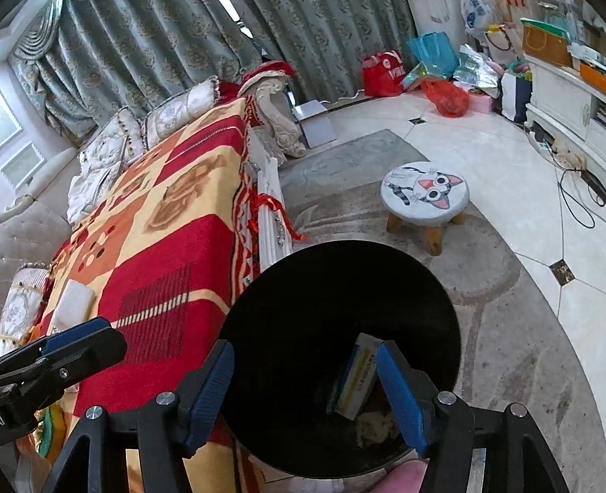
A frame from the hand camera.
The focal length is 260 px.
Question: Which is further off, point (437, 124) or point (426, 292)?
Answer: Point (437, 124).

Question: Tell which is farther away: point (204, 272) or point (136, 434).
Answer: Point (204, 272).

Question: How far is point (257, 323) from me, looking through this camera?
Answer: 25.5cm.

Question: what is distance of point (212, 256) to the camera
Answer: 29.6cm.

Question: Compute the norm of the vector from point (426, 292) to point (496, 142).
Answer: 131.6cm.

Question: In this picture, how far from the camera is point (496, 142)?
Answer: 99.2cm.

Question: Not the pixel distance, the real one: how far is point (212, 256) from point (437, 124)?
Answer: 146.2cm.

